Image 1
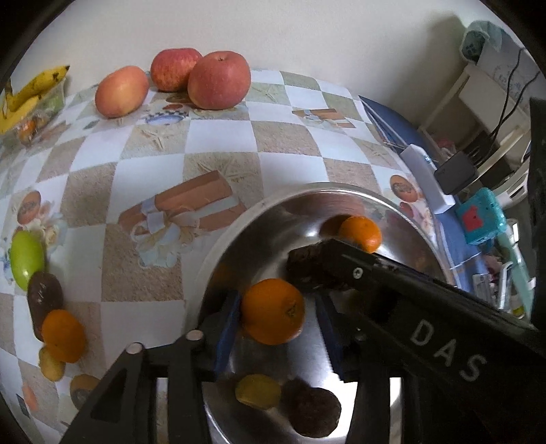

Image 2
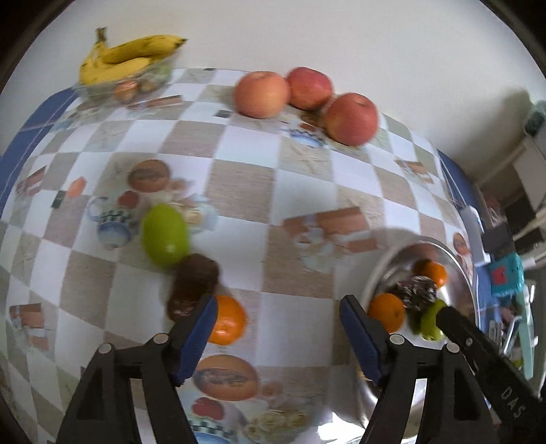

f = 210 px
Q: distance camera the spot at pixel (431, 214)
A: Maybe 24.6 cm.
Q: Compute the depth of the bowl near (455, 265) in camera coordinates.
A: It's 20.2 cm away.
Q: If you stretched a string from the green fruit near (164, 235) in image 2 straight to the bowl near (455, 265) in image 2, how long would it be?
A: About 32.5 cm.
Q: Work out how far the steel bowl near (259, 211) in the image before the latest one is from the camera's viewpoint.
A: Depth: 12.8 cm.
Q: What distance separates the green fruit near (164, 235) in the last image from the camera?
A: Looks like 13.4 cm.
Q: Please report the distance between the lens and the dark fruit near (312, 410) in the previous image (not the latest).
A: The camera is 9.0 cm from the dark fruit near (312, 410) in the previous image (not the latest).
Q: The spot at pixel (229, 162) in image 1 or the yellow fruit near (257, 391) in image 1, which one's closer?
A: That's the yellow fruit near (257, 391) in image 1.
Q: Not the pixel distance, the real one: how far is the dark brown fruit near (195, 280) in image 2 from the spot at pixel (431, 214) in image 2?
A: About 31.3 cm.
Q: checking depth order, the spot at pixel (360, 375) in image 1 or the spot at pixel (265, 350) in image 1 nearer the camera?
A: The spot at pixel (360, 375) in image 1 is in front.
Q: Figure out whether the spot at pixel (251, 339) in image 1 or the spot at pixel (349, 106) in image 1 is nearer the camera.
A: Looks like the spot at pixel (251, 339) in image 1.
